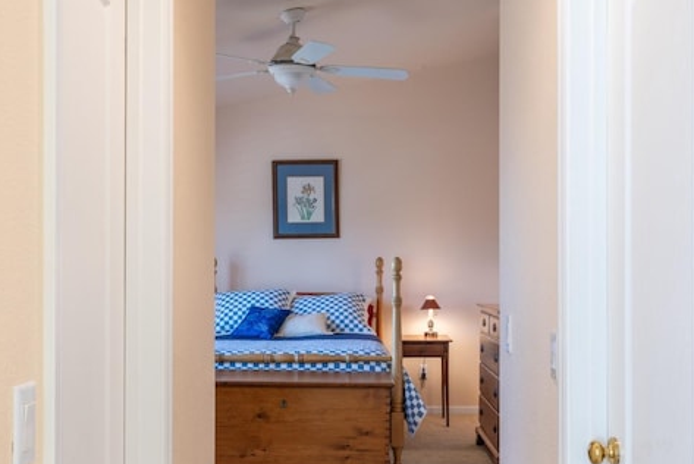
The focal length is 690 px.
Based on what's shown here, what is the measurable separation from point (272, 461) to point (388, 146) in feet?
10.7

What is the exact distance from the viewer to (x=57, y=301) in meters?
1.01

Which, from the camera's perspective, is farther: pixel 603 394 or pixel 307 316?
pixel 307 316

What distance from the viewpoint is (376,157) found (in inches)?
246

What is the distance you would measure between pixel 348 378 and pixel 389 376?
25 cm

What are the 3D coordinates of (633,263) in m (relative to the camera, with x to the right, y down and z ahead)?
(0.54, 0.06, 1.29)

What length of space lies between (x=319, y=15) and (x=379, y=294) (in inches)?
99.1

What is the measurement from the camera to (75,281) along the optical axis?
1247 millimetres

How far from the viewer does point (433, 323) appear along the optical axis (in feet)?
19.8

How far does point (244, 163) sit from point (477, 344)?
2638 millimetres

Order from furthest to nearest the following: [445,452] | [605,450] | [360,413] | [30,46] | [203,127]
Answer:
[445,452] → [360,413] → [203,127] → [605,450] → [30,46]

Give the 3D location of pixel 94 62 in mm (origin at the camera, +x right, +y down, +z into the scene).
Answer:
(-489, -329, 1373)

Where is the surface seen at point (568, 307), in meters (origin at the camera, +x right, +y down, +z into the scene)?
(0.46, 0.16, 1.43)

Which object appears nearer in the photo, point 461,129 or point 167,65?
point 167,65

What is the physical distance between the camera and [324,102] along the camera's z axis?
20.6ft

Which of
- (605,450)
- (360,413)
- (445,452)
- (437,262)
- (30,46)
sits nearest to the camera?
(30,46)

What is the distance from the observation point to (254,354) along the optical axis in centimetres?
411

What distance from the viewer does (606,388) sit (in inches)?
55.1

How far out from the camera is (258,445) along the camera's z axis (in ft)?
12.5

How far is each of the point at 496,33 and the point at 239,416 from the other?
353 centimetres

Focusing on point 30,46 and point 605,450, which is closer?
point 30,46

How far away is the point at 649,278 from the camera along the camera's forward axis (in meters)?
1.20

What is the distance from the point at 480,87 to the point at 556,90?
191 inches
